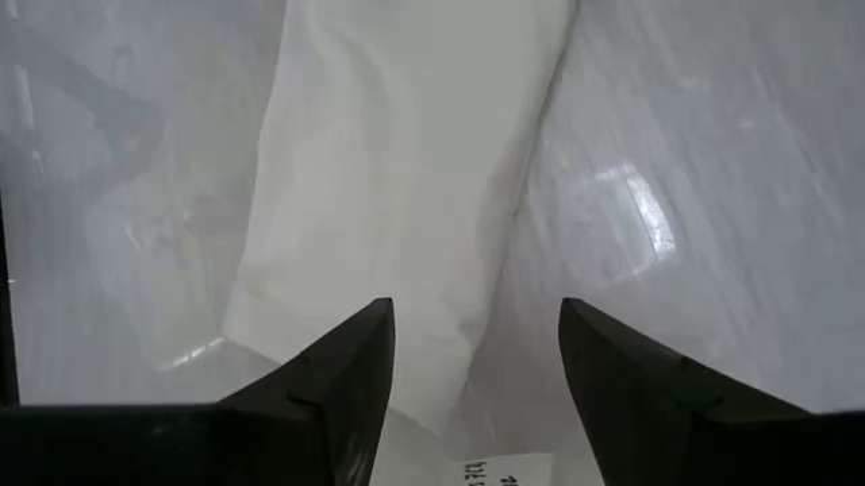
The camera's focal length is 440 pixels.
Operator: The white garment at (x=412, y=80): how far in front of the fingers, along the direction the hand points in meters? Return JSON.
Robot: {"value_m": 0.120}
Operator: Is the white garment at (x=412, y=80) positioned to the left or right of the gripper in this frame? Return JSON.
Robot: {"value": "left"}
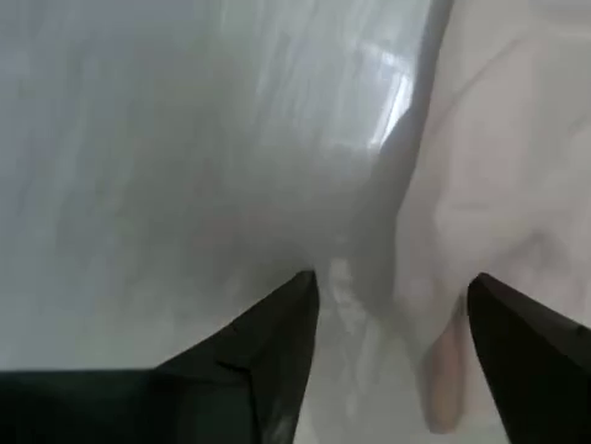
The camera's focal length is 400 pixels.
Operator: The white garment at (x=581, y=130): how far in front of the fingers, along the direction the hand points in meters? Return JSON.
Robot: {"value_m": 0.016}
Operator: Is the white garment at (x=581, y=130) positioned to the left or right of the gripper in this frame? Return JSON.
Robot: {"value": "right"}
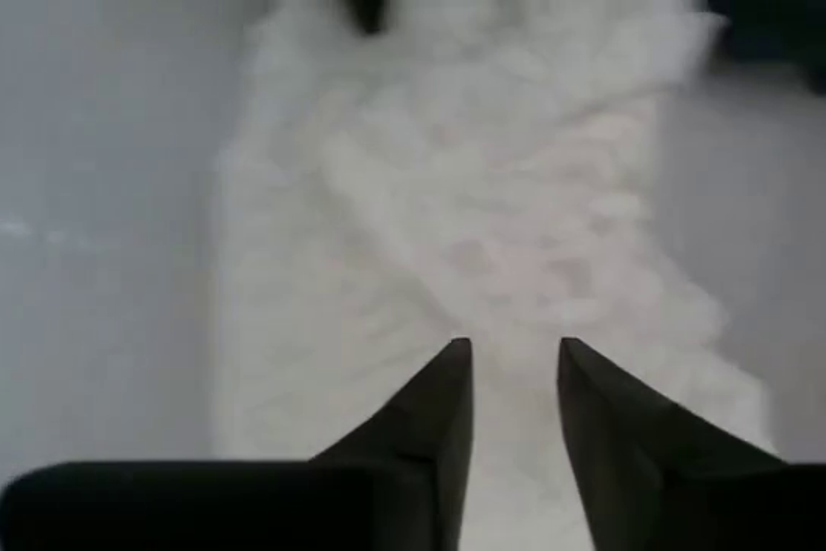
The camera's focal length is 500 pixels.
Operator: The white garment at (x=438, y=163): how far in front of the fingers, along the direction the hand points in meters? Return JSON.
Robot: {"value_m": 0.141}
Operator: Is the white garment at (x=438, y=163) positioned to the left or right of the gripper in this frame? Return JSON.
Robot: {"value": "left"}
